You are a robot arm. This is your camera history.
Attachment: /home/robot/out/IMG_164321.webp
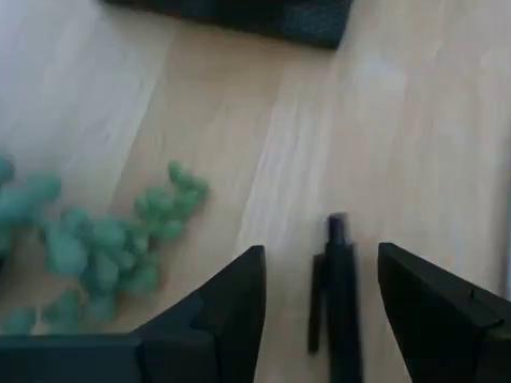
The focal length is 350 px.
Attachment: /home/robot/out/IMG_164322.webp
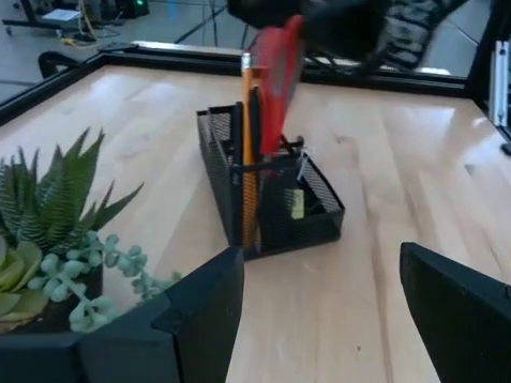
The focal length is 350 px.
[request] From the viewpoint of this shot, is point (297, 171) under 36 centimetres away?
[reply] yes
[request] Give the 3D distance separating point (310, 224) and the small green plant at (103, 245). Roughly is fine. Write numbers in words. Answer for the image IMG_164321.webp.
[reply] six centimetres
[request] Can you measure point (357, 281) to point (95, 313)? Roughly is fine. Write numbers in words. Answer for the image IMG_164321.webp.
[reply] eight centimetres
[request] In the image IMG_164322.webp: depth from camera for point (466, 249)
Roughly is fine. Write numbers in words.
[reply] thirty-one centimetres
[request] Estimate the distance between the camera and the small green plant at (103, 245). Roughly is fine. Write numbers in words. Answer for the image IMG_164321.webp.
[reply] eleven centimetres
